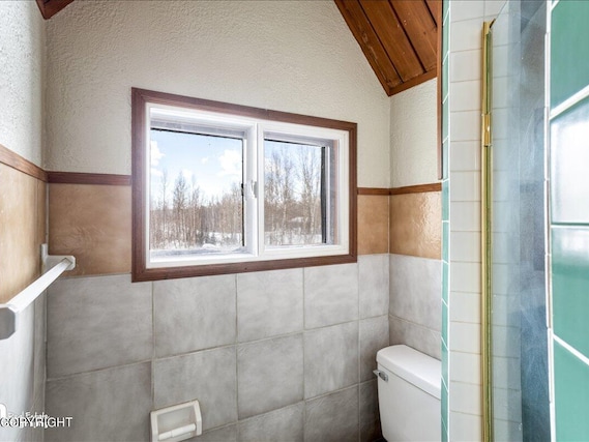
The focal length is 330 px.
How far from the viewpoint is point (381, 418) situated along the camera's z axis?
1.71 meters

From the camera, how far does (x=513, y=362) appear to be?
29.0 inches

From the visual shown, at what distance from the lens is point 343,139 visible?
1.81 meters

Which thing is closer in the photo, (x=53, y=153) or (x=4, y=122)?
(x=4, y=122)

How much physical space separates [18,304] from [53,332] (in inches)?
33.9

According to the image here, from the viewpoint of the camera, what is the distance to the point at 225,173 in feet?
5.21

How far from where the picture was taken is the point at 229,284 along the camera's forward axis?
58.9 inches

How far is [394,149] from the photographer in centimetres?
191

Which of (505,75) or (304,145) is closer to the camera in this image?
(505,75)

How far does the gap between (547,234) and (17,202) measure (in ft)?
3.78

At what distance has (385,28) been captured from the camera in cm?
168

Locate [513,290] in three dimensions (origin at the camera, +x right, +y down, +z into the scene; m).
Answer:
(0.49, 0.16, 0.74)

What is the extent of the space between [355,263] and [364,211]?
0.98 ft

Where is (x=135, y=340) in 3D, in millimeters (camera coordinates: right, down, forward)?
(-643, 480, 1305)

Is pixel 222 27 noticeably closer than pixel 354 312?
Yes

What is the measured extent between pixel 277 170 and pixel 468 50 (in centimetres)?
103

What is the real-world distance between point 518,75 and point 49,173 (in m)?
1.45

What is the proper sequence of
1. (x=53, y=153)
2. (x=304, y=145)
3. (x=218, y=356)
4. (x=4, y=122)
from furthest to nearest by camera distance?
(x=304, y=145) → (x=218, y=356) → (x=53, y=153) → (x=4, y=122)

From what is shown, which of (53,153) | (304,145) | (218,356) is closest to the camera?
(53,153)

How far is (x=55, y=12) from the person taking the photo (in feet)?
3.84

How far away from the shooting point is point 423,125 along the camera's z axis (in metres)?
1.72

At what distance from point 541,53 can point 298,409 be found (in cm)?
170

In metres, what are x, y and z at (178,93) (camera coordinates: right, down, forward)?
(-0.49, -0.54, 1.38)
